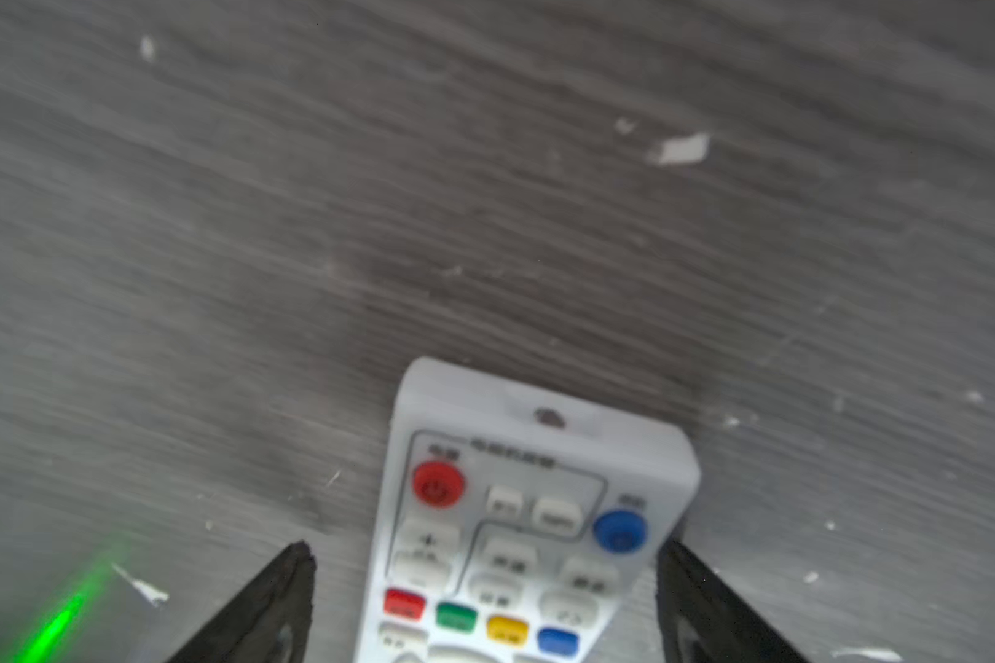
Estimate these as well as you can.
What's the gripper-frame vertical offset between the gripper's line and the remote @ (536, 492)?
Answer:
3.7 cm up.
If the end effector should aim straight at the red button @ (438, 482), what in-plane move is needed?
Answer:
0.6 cm left, 3.9 cm up.
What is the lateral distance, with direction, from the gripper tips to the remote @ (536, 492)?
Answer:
1.0 cm right.
